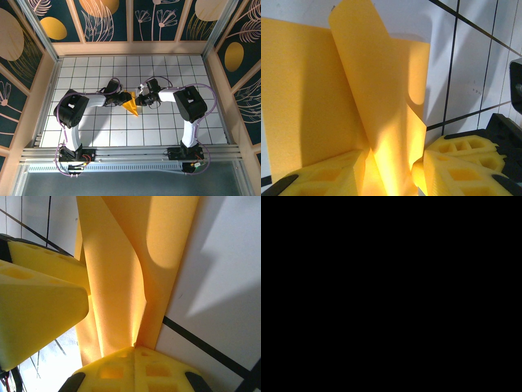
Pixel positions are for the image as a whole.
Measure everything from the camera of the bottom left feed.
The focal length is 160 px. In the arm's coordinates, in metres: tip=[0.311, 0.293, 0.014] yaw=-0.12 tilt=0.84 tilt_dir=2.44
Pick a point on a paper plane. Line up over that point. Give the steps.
Paper plane: pixel (118, 277)
Going straight down, the gripper lands at: (138, 353)
Error right in the picture ≈ -0.002 m
Error up in the picture ≈ 0.045 m
Picture right, in the arm's axes = (cos(yaw), sin(yaw)) = (cos(-0.12), sin(-0.12)) = (0.993, -0.120)
Picture up, in the arm's axes = (-sin(yaw), cos(yaw)) = (0.120, 0.993)
Move = error right * picture right + error up * picture up = -0.002 * (0.993, -0.120) + 0.045 * (0.120, 0.993) = (0.003, 0.045) m
Goal = tip + move = (0.311, 0.293) + (0.003, 0.045) = (0.314, 0.338) m
Distance to move = sqrt(0.003^2 + 0.045^2) = 0.045 m
Lined up before moving (within 0.02 m)? 0.045 >= 0.02, so no
